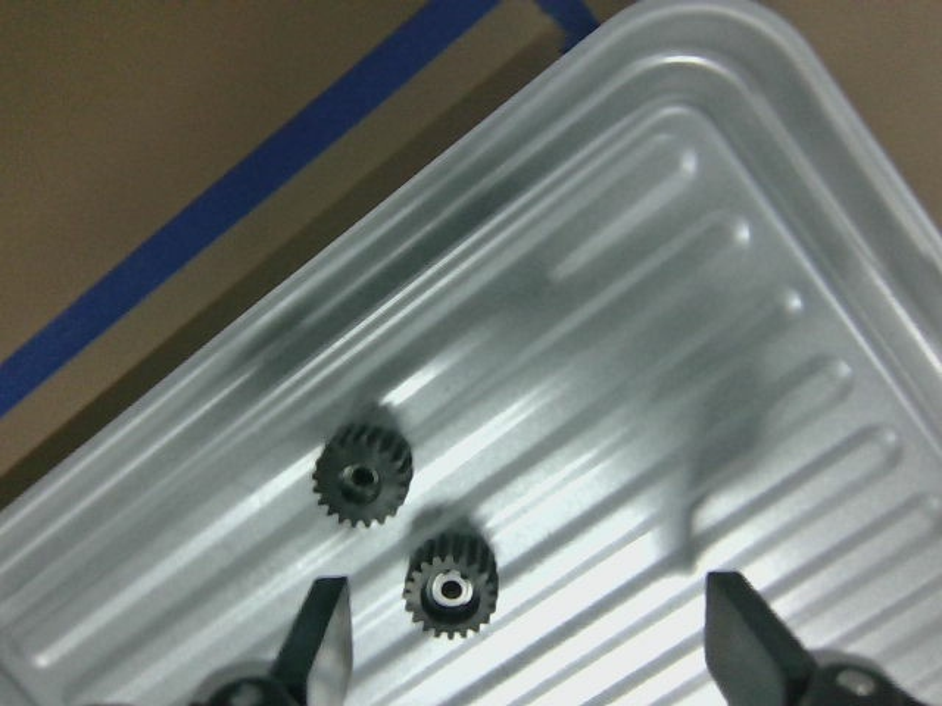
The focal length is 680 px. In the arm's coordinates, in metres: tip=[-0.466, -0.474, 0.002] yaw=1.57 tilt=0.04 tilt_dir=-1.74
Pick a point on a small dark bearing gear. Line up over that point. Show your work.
Small dark bearing gear: pixel (449, 594)
Going straight down, the gripper lands at: (523, 590)
Offset right in the image ≈ -0.018 m
Offset up in the image ≈ 0.002 m
Image right, in the arm's axes = (cos(yaw), sin(yaw)) = (cos(1.57), sin(1.57)) = (0.001, 1.000)
Image up, in the arm's axes = (-sin(yaw), cos(yaw)) = (-1.000, 0.001)
Move = offset right × image right + offset up × image up = -0.018 × (0.001, 1.000) + 0.002 × (-1.000, 0.001) = (-0.002, -0.018) m
Goal = tip + move = (-0.466, -0.474) + (-0.002, -0.018) = (-0.468, -0.492) m
Distance to move = √((-0.002)² + (-0.018)²) = 0.018 m
Lined up before the move (within 0.02 m)? 0.018 < 0.02, so yes
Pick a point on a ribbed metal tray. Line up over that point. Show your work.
Ribbed metal tray: pixel (642, 322)
Going straight down, the gripper lands at: (523, 590)
Offset right in the image ≈ 0.027 m
Offset up in the image ≈ 0.064 m
Image right, in the arm's axes = (cos(yaw), sin(yaw)) = (cos(1.57), sin(1.57)) = (0.001, 1.000)
Image up, in the arm's axes = (-sin(yaw), cos(yaw)) = (-1.000, 0.001)
Move = offset right × image right + offset up × image up = 0.027 × (0.001, 1.000) + 0.064 × (-1.000, 0.001) = (-0.064, 0.027) m
Goal = tip + move = (-0.466, -0.474) + (-0.064, 0.027) = (-0.530, -0.447) m
Distance to move = √((-0.064)² + 0.027²) = 0.069 m
Lined up before the move (within 0.02 m)? 0.069 ≥ 0.02, so no
